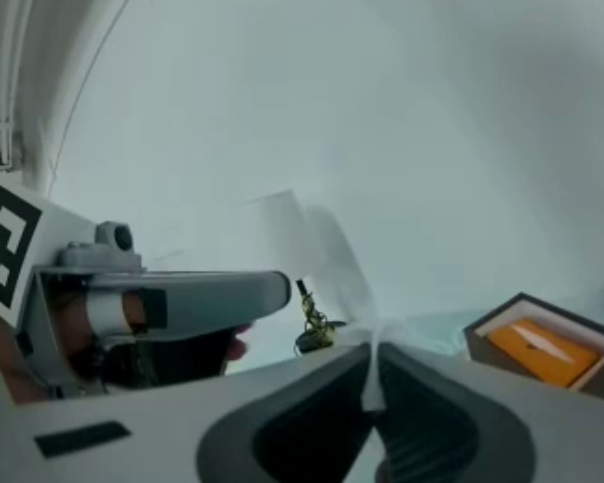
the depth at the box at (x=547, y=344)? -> 10.8 inches, roughly.
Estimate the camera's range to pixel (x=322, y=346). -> Depth: 25.1 inches.
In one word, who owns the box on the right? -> Unknown
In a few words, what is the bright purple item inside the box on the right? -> It's orange, not purple.
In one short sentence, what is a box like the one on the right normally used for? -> It is used for holding and storing things.
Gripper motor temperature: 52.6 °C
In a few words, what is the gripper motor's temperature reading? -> 52.6 °C
